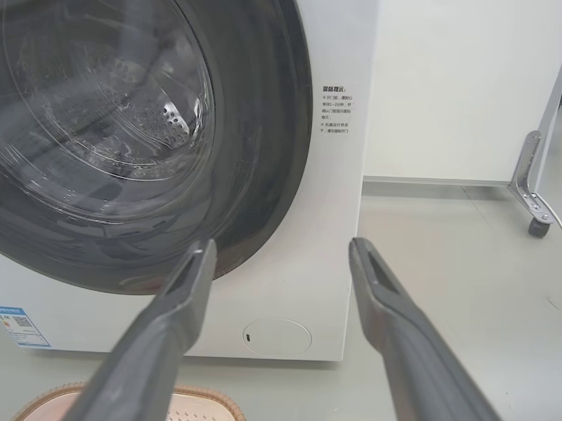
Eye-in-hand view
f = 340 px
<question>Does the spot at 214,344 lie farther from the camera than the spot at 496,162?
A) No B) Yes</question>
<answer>A</answer>
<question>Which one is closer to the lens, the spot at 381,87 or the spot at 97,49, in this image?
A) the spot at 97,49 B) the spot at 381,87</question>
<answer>A</answer>
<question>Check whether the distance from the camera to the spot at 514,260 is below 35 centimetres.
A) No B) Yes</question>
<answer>A</answer>
